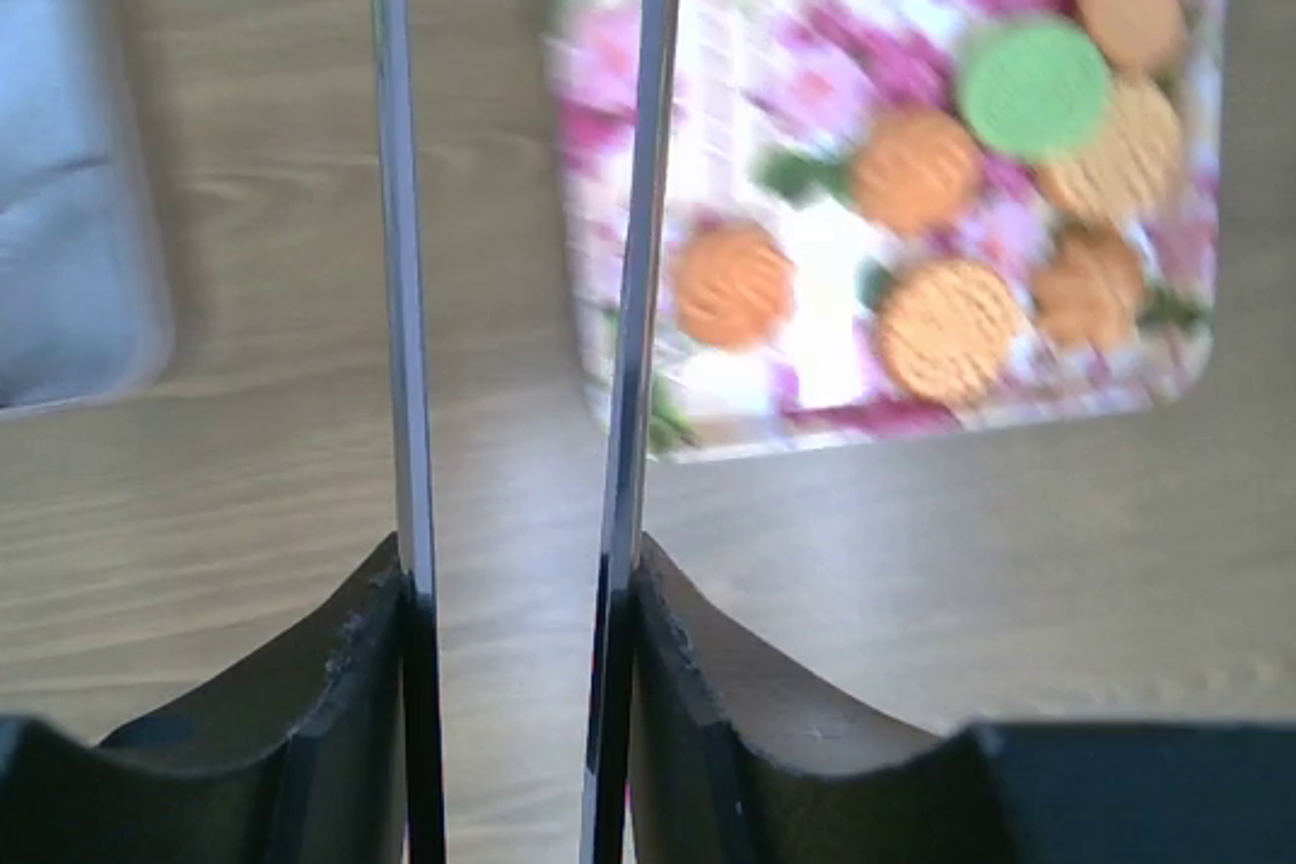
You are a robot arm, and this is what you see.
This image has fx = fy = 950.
Camera directions only: what left/right, up/down and forward/back move takes the floral tray seen at x=831, y=6 to the orange swirl cookie seen at x=730, y=271?
(1) left: 3.2 cm, up: 8.6 cm, forward: 0.5 cm
(2) right: 3.2 cm, down: 8.6 cm, forward: 0.5 cm
(3) left: 3.2 cm, down: 8.6 cm, forward: 0.5 cm
(4) right: 3.2 cm, up: 8.6 cm, forward: 0.5 cm
Answer: 3
I'm curious, is the orange swirl cookie wider than 9 cm?
(1) Yes
(2) No
Answer: 2
